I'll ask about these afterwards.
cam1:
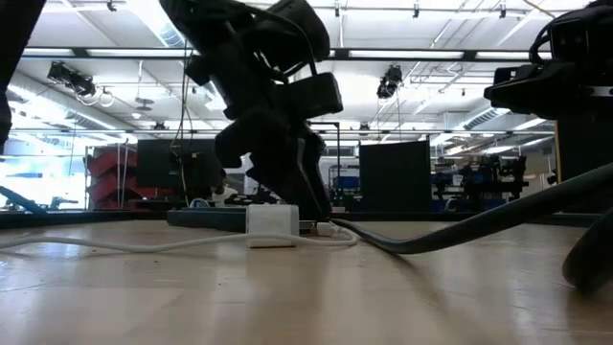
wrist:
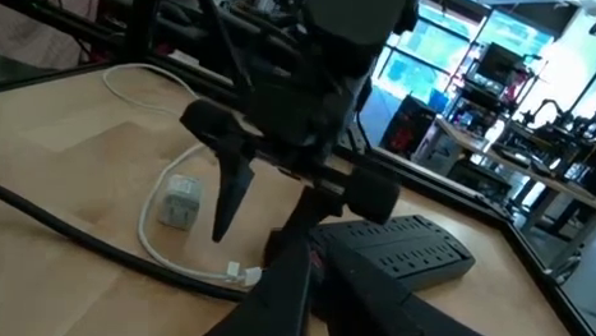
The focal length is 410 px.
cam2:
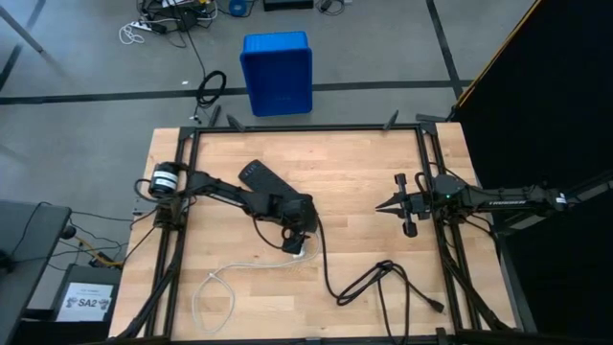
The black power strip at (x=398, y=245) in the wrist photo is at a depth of forty-five centimetres.
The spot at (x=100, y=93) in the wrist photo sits fifty-four centimetres from the camera.
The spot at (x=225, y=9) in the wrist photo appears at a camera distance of one hundred six centimetres.
